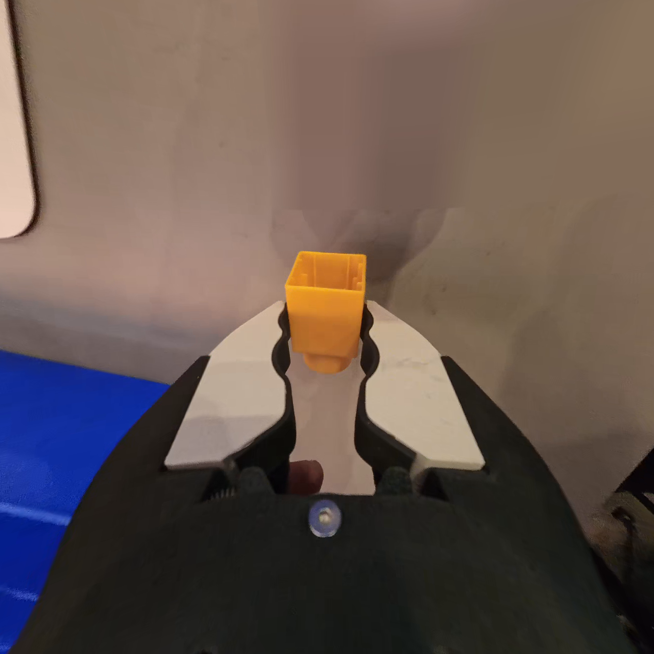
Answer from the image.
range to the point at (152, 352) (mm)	192
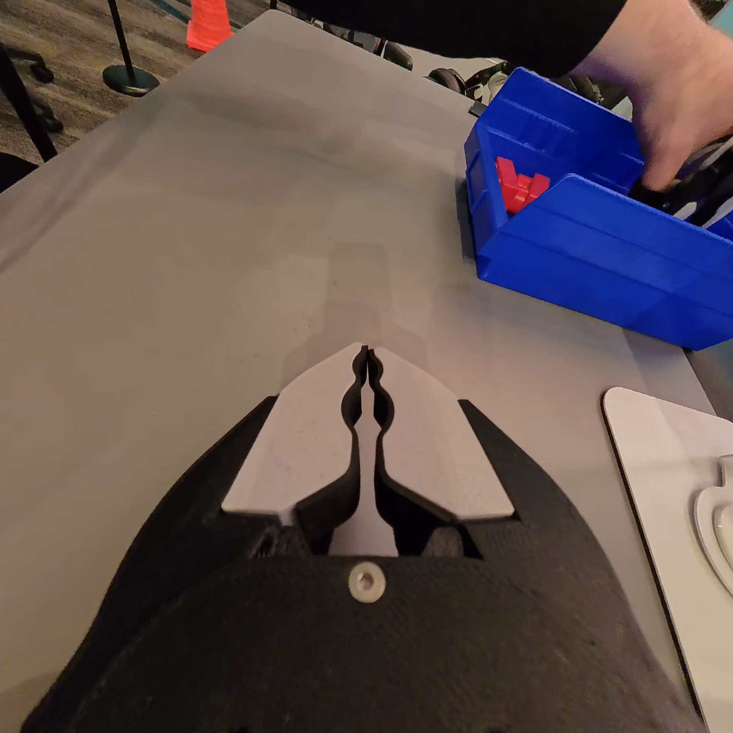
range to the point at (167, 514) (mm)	63
